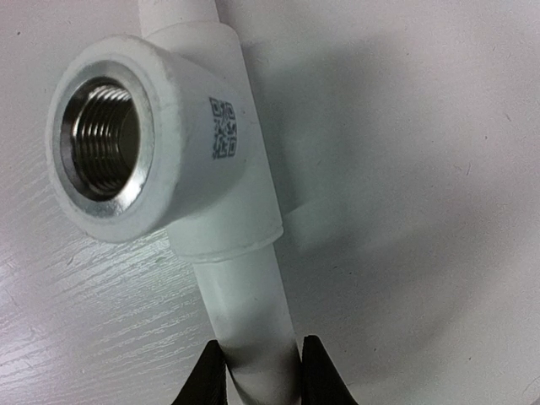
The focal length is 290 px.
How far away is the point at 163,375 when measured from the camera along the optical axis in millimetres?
105

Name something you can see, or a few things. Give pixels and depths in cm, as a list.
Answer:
- white pipe (249, 312): 7.9 cm

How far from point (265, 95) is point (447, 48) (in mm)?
90

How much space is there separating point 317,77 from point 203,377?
105 mm

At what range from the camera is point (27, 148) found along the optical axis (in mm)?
92

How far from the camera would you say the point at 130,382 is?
0.342 ft

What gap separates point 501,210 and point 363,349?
0.317 feet

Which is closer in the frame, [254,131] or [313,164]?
[254,131]

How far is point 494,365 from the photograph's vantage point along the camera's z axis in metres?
0.123

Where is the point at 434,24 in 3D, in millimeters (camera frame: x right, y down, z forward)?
(79, -82, 101)

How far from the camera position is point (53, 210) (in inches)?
3.75

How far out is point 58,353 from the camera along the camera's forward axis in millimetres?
100

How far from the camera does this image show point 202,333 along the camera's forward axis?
0.104 metres

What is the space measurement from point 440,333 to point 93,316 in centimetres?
15.9

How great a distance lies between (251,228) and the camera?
2.95 inches

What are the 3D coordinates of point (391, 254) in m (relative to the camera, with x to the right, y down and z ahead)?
(0.051, 0.021, 0.108)

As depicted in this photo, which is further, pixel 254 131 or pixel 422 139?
pixel 422 139
